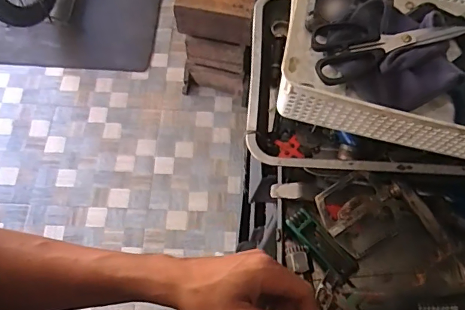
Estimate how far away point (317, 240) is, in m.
0.568
